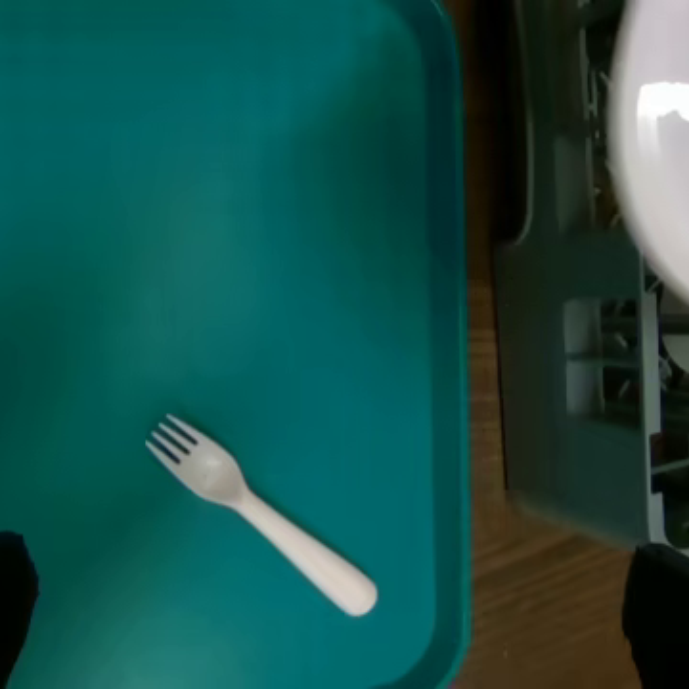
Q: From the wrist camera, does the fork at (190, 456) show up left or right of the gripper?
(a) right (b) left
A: (b)
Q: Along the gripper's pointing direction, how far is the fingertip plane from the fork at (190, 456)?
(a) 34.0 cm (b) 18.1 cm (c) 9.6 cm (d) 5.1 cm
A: (b)
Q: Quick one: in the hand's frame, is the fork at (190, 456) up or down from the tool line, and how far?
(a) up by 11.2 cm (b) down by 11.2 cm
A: (b)
